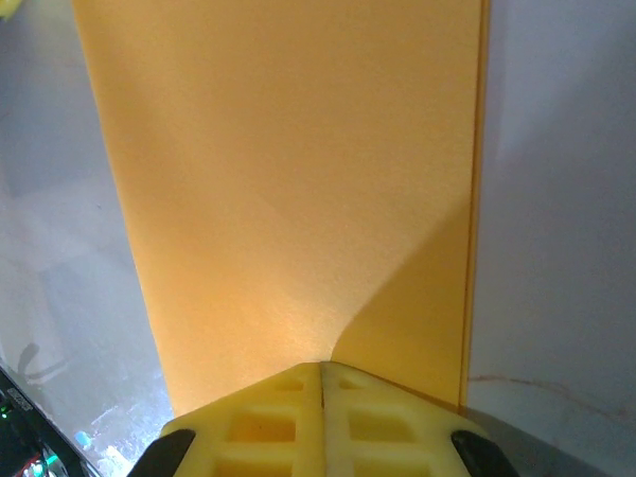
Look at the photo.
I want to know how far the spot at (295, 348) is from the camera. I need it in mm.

96mm

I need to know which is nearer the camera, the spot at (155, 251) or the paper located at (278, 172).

The paper located at (278, 172)

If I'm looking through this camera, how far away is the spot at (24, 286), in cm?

22.9cm

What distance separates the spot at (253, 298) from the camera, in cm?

9.9cm

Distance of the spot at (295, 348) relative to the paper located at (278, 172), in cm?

4.2cm

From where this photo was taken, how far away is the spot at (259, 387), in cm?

7.8cm

